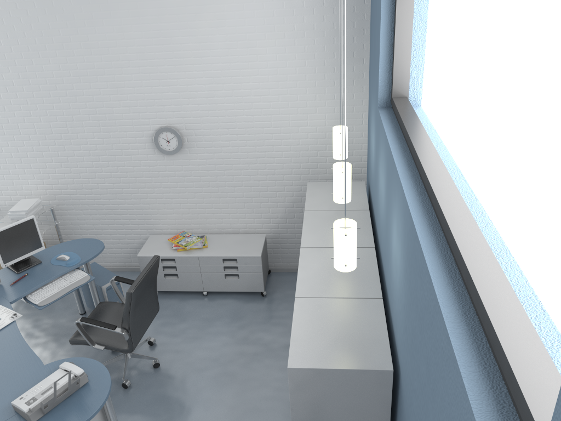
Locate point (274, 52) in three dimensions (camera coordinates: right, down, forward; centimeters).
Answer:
(-5, -137, 422)

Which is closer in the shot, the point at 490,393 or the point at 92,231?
the point at 490,393

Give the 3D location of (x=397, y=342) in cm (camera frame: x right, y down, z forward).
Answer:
(60, 67, 248)

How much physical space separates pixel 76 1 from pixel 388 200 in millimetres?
3234

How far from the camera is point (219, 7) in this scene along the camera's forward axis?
4.09 meters

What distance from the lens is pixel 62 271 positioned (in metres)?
4.07

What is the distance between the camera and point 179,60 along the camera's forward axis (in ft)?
14.2

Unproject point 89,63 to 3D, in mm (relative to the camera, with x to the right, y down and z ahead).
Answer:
(-1733, -1335, 4409)

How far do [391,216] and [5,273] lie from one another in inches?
130

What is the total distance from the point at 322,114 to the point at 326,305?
6.99 ft

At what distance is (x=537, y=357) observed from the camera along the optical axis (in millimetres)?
1137

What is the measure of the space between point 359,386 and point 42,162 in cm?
399

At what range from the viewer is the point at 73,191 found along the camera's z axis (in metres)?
5.04

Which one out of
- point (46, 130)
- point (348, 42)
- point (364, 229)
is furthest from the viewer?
point (46, 130)

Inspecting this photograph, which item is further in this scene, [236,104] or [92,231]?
[92,231]

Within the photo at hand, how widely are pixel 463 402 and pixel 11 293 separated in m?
3.69

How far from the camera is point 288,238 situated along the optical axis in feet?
16.6

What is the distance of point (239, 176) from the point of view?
4.79m

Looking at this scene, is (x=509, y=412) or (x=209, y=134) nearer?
(x=509, y=412)

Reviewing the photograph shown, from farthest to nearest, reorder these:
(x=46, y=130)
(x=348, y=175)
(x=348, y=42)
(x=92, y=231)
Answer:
(x=92, y=231)
(x=46, y=130)
(x=348, y=42)
(x=348, y=175)

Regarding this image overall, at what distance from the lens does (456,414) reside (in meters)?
1.28

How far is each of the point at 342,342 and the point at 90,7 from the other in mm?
3531

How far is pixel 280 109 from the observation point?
4.44m
